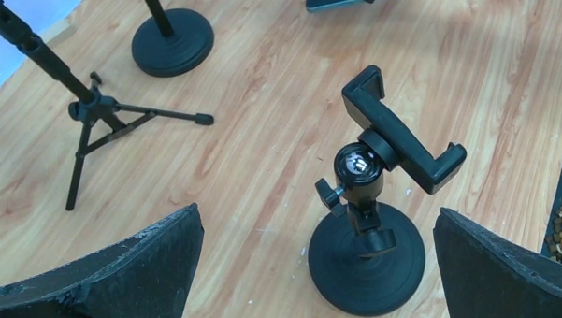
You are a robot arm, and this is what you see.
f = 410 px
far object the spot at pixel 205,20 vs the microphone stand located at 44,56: the spot at pixel 205,20
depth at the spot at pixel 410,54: 49.5cm
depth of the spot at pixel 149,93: 54.4cm
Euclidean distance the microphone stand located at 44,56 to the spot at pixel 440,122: 40.1cm
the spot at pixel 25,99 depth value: 58.0cm
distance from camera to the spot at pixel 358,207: 24.9cm
